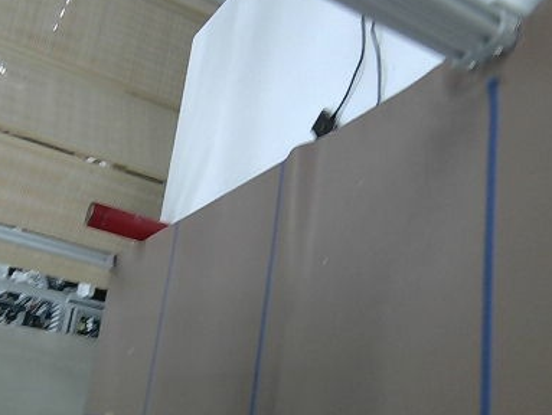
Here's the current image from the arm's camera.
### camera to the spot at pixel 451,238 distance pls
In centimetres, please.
68.5 cm

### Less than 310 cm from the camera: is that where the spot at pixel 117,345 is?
yes

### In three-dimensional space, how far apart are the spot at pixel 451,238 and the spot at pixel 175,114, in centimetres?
180.1 cm

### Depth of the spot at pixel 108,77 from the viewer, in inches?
89.7 in

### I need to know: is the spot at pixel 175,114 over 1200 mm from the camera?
yes

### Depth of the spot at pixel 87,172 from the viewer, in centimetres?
208.9 cm

